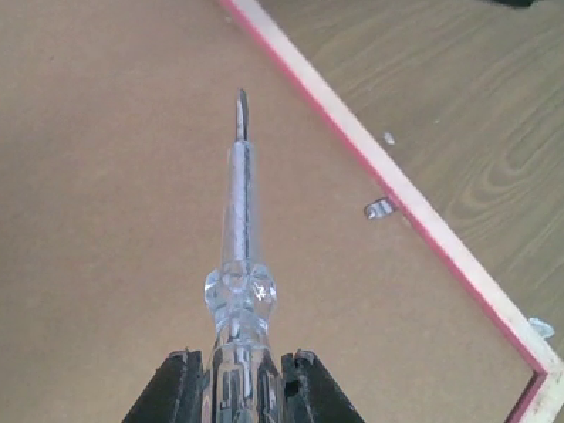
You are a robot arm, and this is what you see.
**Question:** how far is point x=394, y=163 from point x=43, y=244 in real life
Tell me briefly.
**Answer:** Best guess: 8 inches.

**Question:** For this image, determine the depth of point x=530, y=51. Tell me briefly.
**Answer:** Depth: 17 inches.

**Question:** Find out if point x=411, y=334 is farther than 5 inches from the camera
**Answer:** Yes

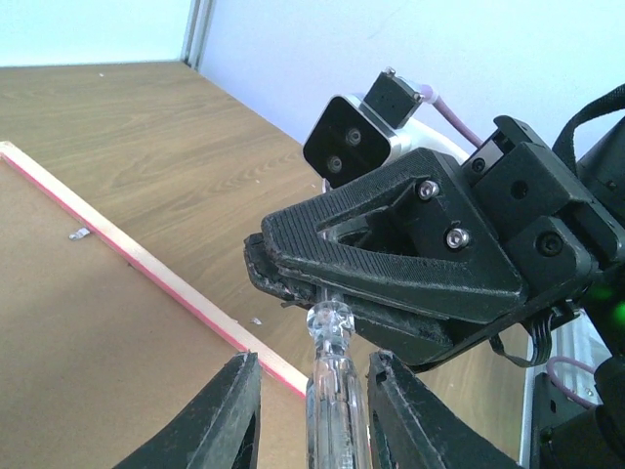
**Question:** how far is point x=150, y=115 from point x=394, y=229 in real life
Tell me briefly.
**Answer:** Best guess: 18 inches.

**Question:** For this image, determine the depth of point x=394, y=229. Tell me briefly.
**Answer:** Depth: 6 inches.

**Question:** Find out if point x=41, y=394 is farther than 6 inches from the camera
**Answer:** Yes

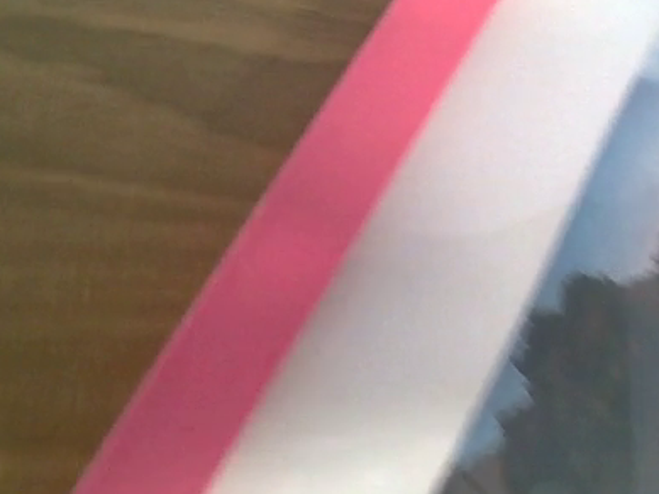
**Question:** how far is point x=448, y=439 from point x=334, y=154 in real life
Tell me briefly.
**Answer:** Best guess: 3 inches.

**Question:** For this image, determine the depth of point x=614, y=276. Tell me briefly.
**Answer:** Depth: 7 inches.

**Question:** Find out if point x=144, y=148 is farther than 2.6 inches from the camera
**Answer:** Yes

